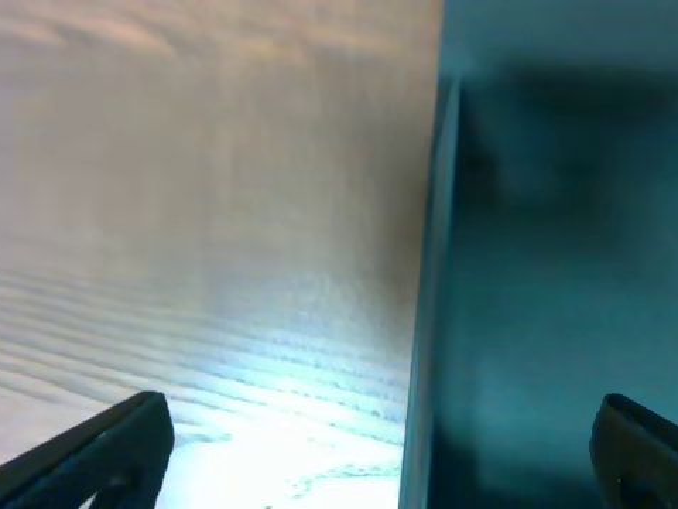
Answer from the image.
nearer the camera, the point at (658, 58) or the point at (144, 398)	the point at (144, 398)
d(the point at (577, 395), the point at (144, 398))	17.0cm
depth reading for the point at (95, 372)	22.0cm
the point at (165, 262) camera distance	21.8cm
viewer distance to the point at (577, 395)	18.5cm
